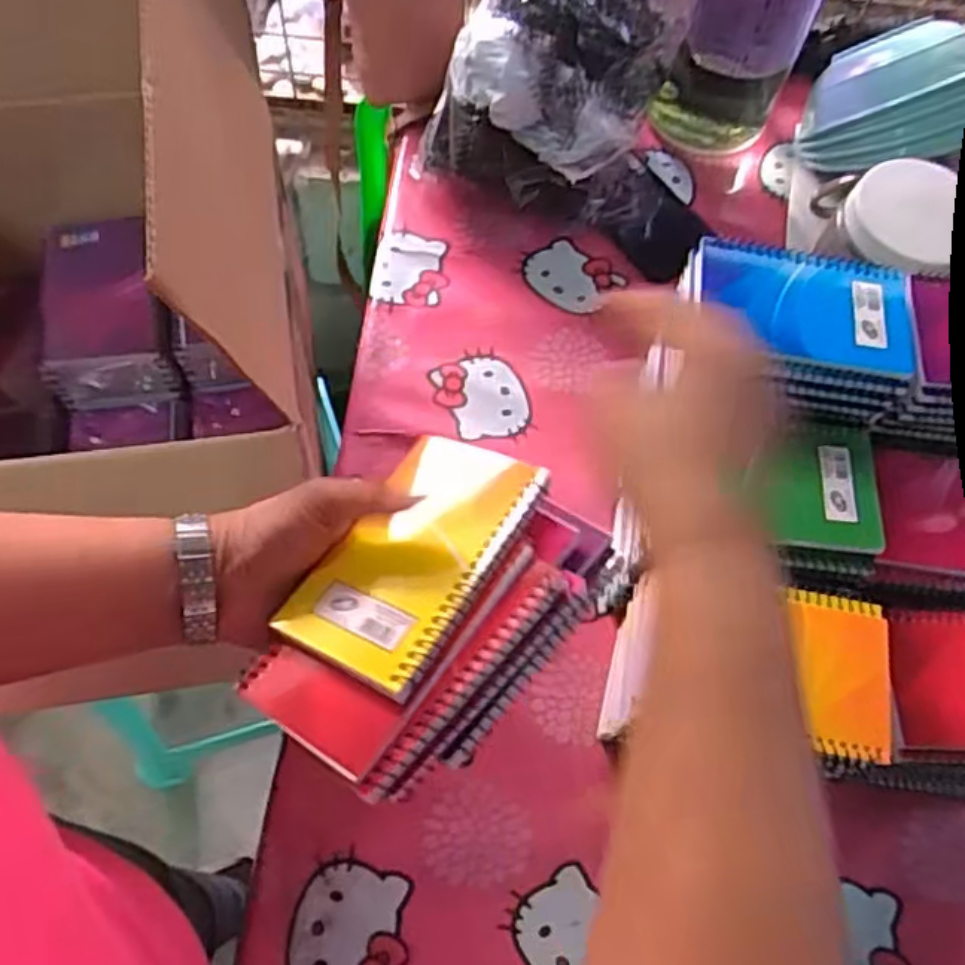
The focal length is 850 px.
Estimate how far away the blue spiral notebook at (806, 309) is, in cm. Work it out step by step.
Edges: (698, 288), (914, 328)
Physical size ≈ 13.7 cm
Apparent size = √((914 − 698)² + (328 − 288)²) = 220 px
Depth = focal length × physical size ÷ apparent size = 850 × 13.7 ÷ 220 = 52.9 cm
